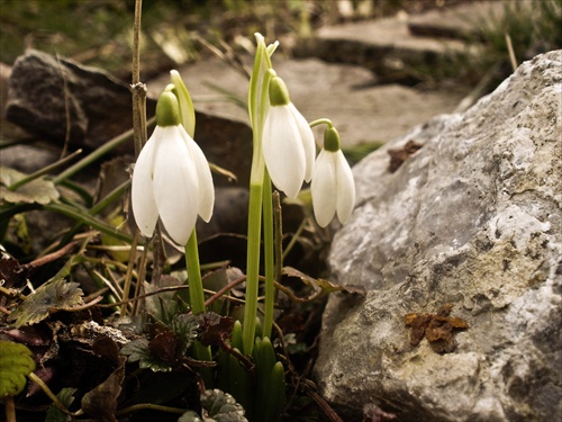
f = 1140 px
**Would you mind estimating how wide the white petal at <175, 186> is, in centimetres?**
About 0.9 centimetres across.

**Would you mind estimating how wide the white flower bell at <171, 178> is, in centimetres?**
About 1.5 centimetres across.

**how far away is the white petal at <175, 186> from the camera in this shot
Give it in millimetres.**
214 millimetres or so.

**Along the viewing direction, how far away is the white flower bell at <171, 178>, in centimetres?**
It's roughly 21.4 centimetres from the lens.

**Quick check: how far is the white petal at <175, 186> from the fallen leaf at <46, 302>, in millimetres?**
Looks like 47 millimetres.

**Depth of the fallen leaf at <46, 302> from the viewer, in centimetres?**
I'd say 24.1 centimetres.

